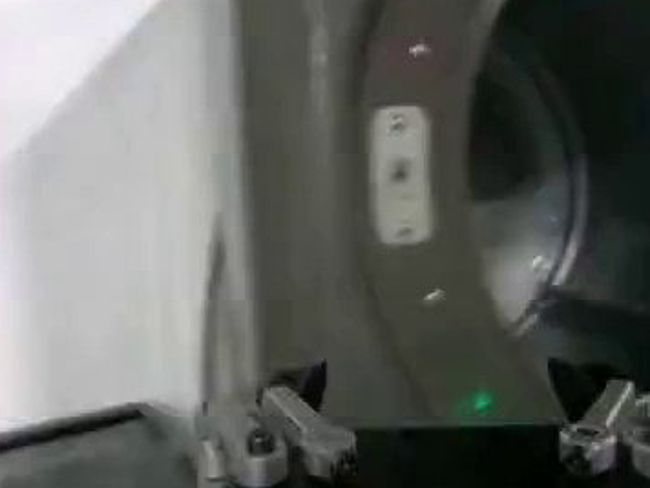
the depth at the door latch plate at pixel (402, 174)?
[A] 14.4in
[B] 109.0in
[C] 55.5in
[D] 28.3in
[A] 14.4in
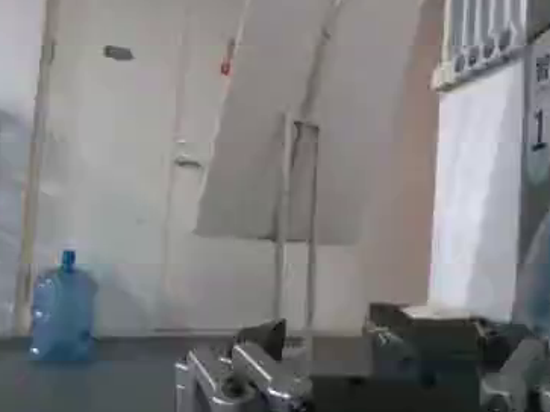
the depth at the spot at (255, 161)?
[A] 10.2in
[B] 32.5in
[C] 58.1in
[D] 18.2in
[C] 58.1in
